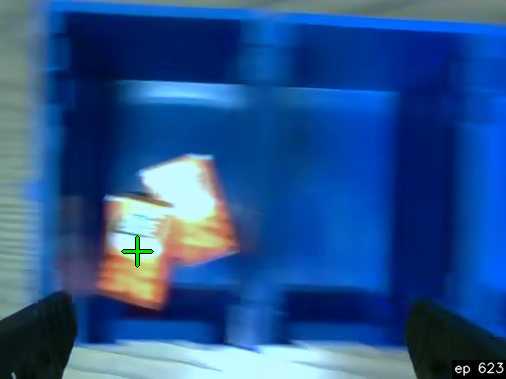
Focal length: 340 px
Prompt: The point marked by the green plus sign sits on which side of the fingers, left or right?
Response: Left

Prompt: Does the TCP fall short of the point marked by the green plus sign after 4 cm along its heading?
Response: Yes

